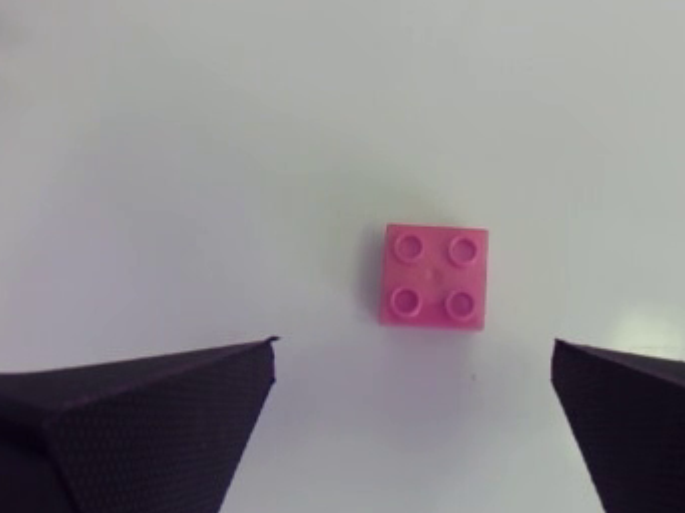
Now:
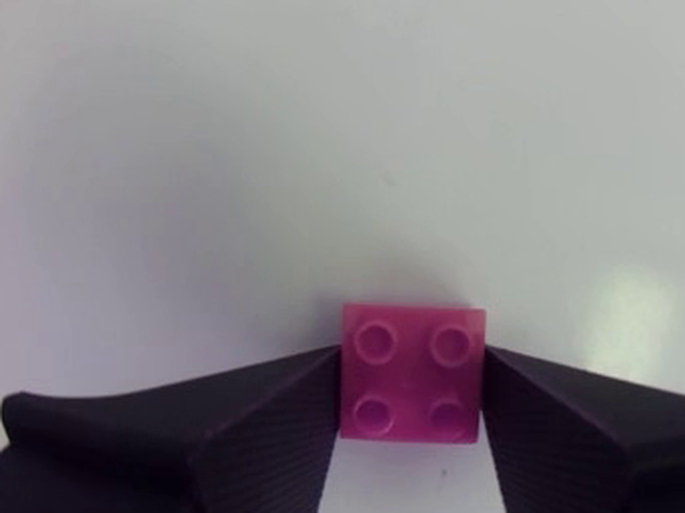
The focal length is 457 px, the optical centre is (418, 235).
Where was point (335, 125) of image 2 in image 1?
[399, 112]
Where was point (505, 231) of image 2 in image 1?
[521, 191]
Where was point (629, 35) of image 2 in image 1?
[615, 56]
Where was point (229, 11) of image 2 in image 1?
[316, 27]
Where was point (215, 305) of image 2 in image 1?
[299, 238]
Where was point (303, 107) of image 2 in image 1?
[375, 99]
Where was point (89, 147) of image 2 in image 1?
[195, 119]
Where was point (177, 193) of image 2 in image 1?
[273, 155]
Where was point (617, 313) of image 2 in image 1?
[606, 256]
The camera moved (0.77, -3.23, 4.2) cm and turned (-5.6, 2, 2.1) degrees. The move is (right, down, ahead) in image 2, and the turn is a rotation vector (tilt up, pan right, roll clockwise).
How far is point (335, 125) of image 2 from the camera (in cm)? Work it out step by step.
Same point in image 1: (399, 112)
Lens distortion: small
Without the rotation = (399, 112) rotated by (5.6, -2, -2.1) degrees = (377, 63)
Parallax in y = 63 − 125 = -62 px
Pixels from centre = 63 − 235 = -172 px
Depth = (focal length × move down − pixels from centre × move ahead) ÷ parallax = (457 × (-3.23) − (-172) × 4.2) ÷ (-62) = (-1476.11 − (-722.4)) ÷ (-62) = -753.71 ÷ (-62) = 12.2 cm
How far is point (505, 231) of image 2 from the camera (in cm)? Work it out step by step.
Same point in image 1: (521, 191)
Lens distortion: small
Without the rotation = (521, 191) rotated by (5.6, -2, -2.1) degrees = (503, 142)
Parallax in y = 142 − 231 = -89 px
Pixels from centre = 142 − 235 = -93 px
Depth = (focal length × move down − pixels from centre × move ahead) ÷ parallax = (457 × (-3.23) − (-93) × 4.2) ÷ (-89) = (-1476.11 − (-390.6)) ÷ (-89) = -1085.51 ÷ (-89) = 12.2 cm
